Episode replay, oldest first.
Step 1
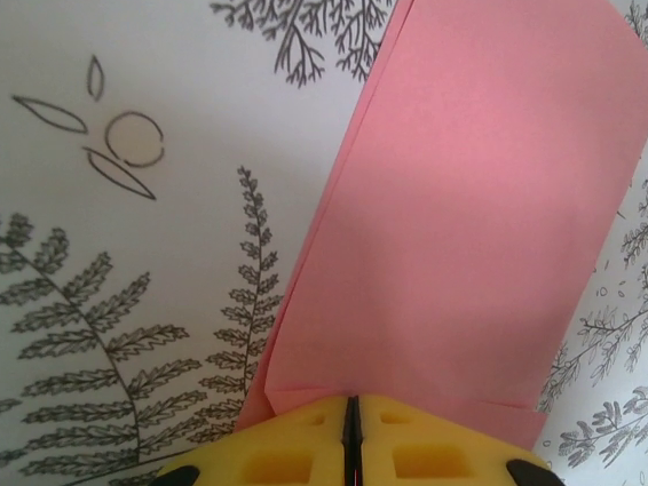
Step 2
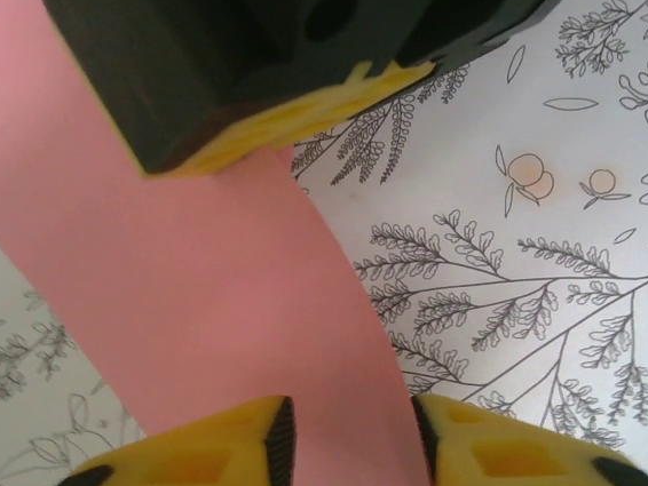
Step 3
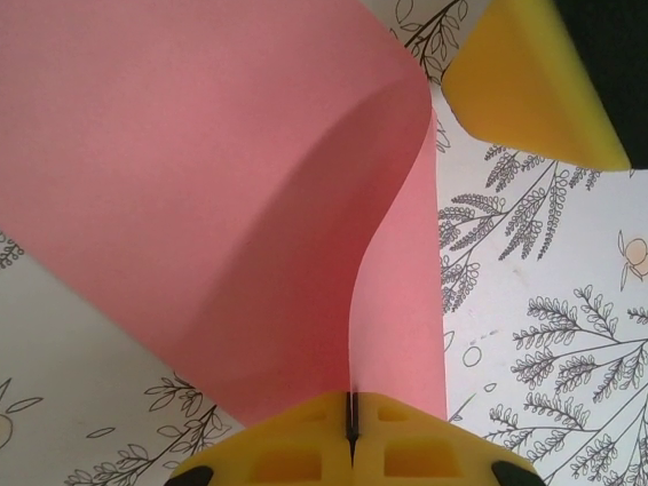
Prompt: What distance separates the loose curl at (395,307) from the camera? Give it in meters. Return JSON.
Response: {"answer_m": 0.120}

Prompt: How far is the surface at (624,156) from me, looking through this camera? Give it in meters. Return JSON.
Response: {"answer_m": 0.066}

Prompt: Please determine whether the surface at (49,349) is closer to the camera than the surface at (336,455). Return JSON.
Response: {"answer": false}

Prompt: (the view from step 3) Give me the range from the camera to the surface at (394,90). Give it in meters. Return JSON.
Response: {"answer_m": 0.117}

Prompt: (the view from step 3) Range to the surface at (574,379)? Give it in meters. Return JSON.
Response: {"answer_m": 0.138}

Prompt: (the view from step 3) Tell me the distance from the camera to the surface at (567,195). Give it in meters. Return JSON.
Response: {"answer_m": 0.135}

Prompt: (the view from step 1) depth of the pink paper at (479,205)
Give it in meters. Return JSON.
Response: {"answer_m": 0.098}

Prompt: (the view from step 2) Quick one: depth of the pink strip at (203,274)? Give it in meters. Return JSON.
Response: {"answer_m": 0.129}

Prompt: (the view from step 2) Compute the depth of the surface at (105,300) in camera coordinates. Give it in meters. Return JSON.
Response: {"answer_m": 0.134}

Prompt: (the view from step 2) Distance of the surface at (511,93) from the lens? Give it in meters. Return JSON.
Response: {"answer_m": 0.122}

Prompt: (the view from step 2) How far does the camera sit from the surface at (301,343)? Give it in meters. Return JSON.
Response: {"answer_m": 0.125}

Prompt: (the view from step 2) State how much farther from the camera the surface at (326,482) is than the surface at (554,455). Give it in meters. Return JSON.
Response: {"answer_m": 0.061}

